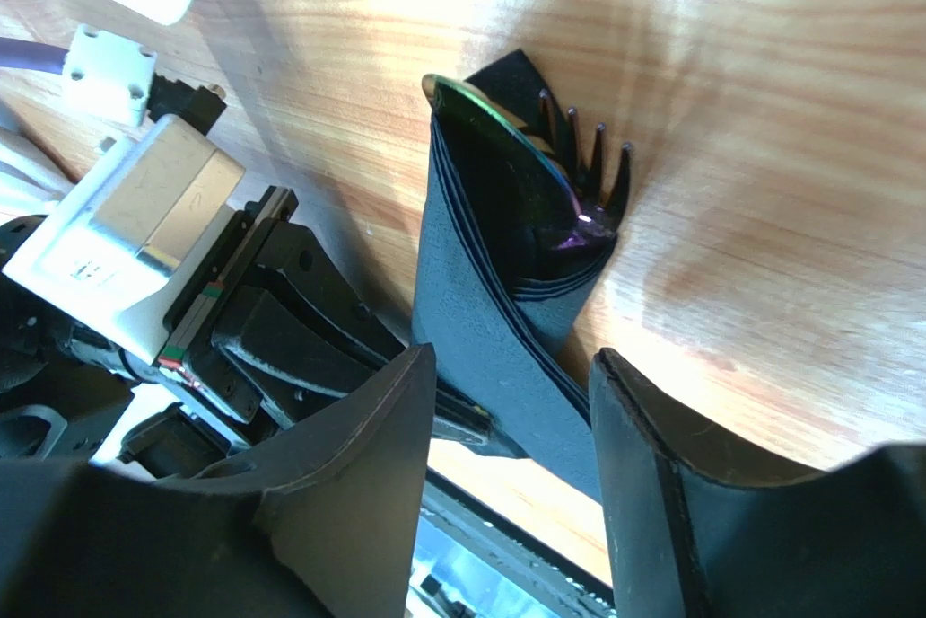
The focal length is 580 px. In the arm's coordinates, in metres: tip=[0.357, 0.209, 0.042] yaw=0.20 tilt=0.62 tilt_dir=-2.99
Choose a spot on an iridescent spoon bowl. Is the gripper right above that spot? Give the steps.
Iridescent spoon bowl: pixel (477, 113)
Going straight down, the gripper lands at: (556, 304)
Error right in the picture ≈ -0.013 m
Error up in the picture ≈ 0.061 m
Picture right, in the arm's axes = (cos(yaw), sin(yaw)) = (cos(0.20), sin(0.20)) = (0.980, 0.199)
Picture up, in the arm's axes = (-sin(yaw), cos(yaw)) = (-0.199, 0.980)
Move = error right · picture right + error up · picture up = -0.013 · (0.980, 0.199) + 0.061 · (-0.199, 0.980) = (-0.025, 0.057) m
Goal = tip + move = (0.357, 0.209) + (-0.025, 0.057) = (0.332, 0.266) m
Length of the move = √((-0.025)² + 0.057²) = 0.062 m
Lined up (within 0.02 m)? 0.062 ≥ 0.02, so no
